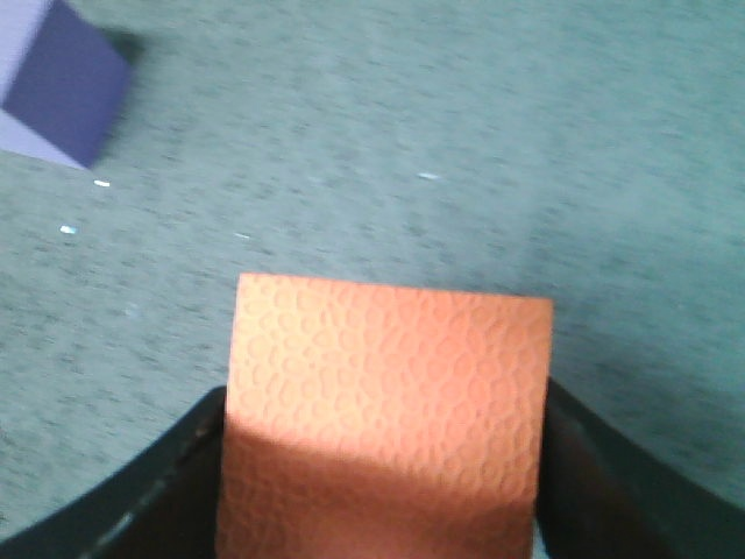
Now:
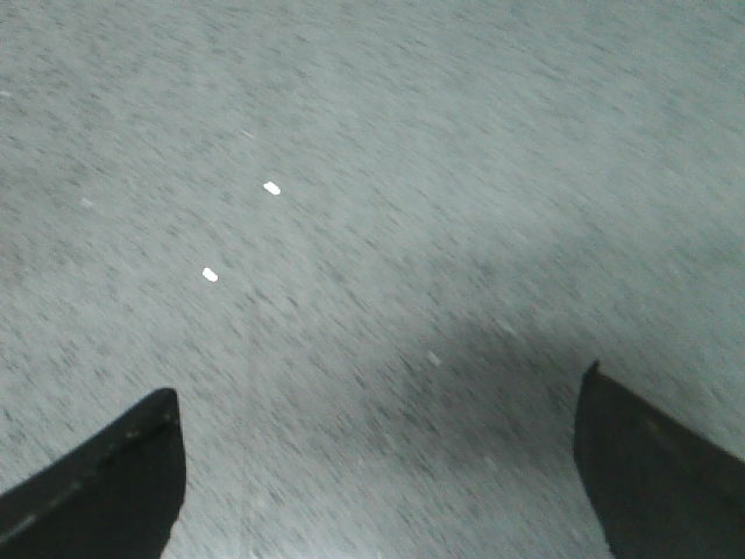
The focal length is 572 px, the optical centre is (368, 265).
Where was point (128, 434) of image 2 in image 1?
on the gripper
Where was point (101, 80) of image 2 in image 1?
[574, 195]
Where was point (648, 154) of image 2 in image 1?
out of view
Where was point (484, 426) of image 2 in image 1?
out of view
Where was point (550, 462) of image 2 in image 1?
out of view
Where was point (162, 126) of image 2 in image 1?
[661, 291]
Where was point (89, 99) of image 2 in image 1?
[553, 219]
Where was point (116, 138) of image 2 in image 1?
[589, 290]
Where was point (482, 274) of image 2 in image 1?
out of view
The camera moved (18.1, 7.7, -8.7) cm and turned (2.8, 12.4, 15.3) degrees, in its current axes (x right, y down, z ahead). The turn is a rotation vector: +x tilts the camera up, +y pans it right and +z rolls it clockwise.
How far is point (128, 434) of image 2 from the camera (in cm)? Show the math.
Match in image 1: it moves with the camera, so can't triangulate
Depth: about 9.3 cm
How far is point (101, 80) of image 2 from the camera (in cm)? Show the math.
Match in image 1: (574, 195)
Lens distortion: small
Corrected for the turn = (574, 195) rotated by (-2.8, -12.4, -15.3) degrees = (423, 193)
Disparity in x = 423 - 101 = 322 px
Pixels from centre = 423 - 368 = 55 px
Depth = (focal length * move right - pixels from centre * move ahead) / disparity = (572 * 18.1 - 55 * (-8.7)) / 322 = (10353.2 - (-478.5)) / 322 = 10831.7 / 322 = 33.6 cm
